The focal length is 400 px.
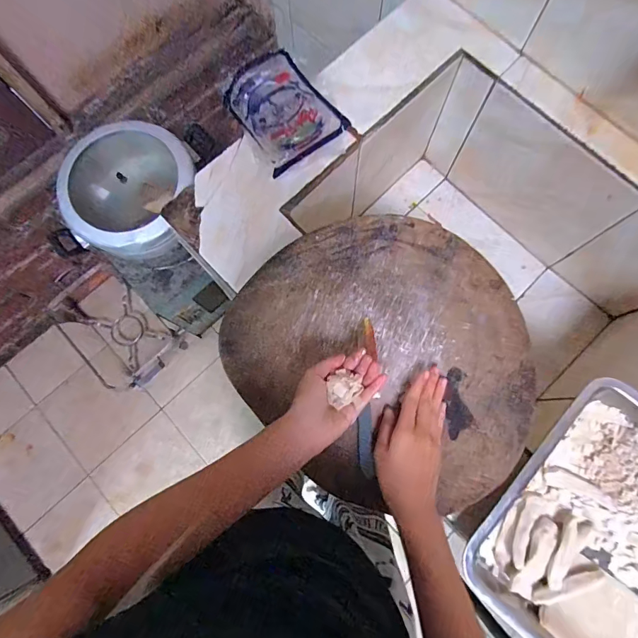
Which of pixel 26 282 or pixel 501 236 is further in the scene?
pixel 26 282

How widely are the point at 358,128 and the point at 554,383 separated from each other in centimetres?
61.8

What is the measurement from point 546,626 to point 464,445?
224mm

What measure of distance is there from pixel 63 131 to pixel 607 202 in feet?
3.951

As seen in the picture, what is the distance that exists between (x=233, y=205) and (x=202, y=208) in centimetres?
4.9

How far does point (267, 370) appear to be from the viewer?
48.4 centimetres

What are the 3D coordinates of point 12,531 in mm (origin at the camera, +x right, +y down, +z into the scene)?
(-964, 668, 1249)

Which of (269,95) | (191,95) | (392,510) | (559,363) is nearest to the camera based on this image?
(392,510)

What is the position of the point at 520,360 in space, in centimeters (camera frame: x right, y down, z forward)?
(24.5, 5.0, 48.1)

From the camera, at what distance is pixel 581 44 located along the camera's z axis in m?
0.587

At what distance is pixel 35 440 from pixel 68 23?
1226mm

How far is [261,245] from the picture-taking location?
584mm

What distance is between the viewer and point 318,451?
1.261ft

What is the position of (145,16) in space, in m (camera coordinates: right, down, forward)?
(-0.438, -0.763, 1.002)

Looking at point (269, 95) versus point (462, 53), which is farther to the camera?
point (462, 53)

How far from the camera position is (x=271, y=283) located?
1.673ft

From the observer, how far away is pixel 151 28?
102.5 cm

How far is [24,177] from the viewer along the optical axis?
0.989 metres

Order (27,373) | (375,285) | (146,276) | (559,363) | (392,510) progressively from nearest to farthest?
(392,510), (375,285), (559,363), (146,276), (27,373)

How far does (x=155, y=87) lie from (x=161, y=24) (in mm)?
149

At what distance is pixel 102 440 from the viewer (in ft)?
4.358

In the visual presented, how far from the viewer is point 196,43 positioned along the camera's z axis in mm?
1085

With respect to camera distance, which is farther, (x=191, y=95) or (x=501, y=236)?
(x=191, y=95)
